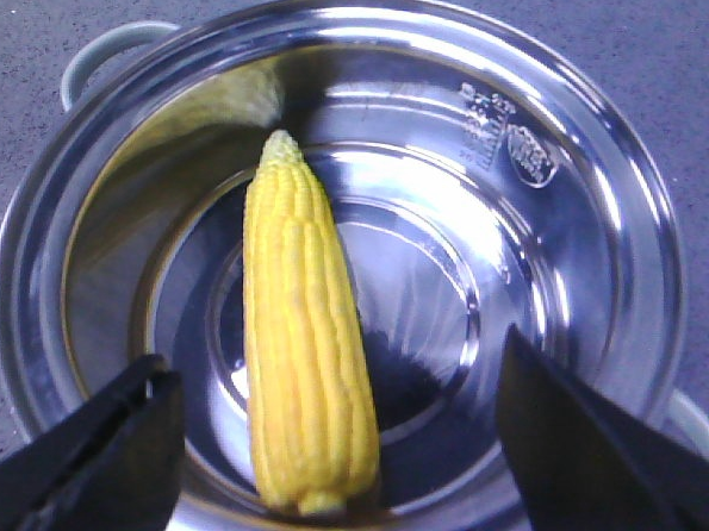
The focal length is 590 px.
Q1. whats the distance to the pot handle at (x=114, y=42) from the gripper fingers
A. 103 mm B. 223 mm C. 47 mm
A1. B.

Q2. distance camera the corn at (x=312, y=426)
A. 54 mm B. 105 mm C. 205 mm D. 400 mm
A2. C.

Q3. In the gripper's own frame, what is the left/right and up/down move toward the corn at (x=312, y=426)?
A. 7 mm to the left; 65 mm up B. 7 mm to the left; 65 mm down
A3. B.

